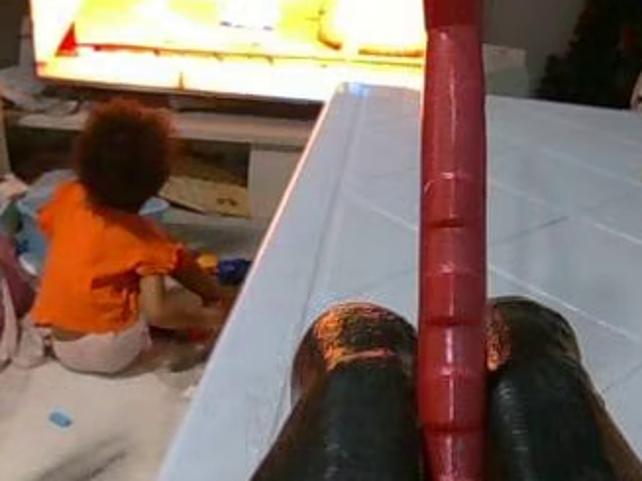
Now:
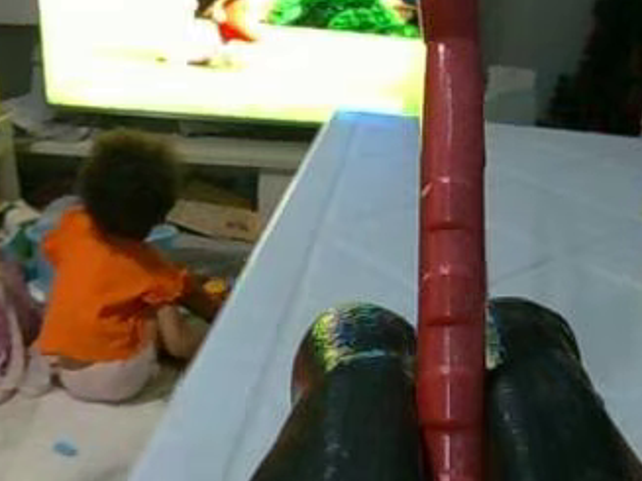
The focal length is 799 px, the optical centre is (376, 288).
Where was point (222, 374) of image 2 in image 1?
[261, 315]
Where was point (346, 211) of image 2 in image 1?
[361, 172]
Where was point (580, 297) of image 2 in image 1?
[591, 253]
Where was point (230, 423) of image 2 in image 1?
[274, 357]
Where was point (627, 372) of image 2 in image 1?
[640, 318]
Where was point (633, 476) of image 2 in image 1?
on the gripper
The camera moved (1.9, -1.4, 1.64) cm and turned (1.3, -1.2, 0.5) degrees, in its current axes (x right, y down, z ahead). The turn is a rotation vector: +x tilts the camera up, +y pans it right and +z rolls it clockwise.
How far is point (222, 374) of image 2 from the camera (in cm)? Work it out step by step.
Same point in image 1: (261, 315)
Lens distortion: small
With the camera's turn undone = (261, 315) rotated by (-1.3, 1.2, -0.5) degrees = (278, 334)
Parallax in x = 278 - 222 = 56 px
Pixels from centre = 278 - 376 = -98 px
Depth = (focal length × move right - pixels from centre × move ahead) / parallax = (799 × 1.9 - (-98) × 1.64) / 56 = (1518.1 - (-160.72)) / 56 = 1678.82 / 56 = 30.0 cm
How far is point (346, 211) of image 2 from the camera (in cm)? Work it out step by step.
Same point in image 1: (361, 172)
Lens distortion: small
With the camera's turn undone = (361, 172) rotated by (-1.3, 1.2, -0.5) degrees = (377, 191)
Parallax in x = 377 - 346 = 31 px
Pixels from centre = 377 - 376 = 1 px
Depth = (focal length × move right - pixels from centre × move ahead) / parallax = (799 × 1.9 - 1 × 1.64) / 31 = (1518.1 - 1.64) / 31 = 1516.46 / 31 = 48.9 cm
